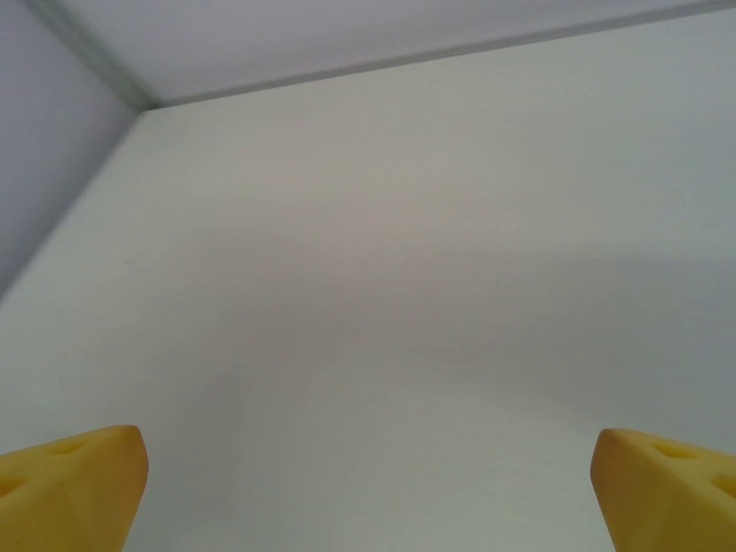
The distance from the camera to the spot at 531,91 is 37.8 centimetres.
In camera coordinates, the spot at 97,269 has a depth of 53.9 centimetres.
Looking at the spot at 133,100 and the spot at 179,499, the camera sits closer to the spot at 179,499.
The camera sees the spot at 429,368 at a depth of 28.5 centimetres.
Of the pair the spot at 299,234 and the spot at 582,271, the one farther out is the spot at 299,234.
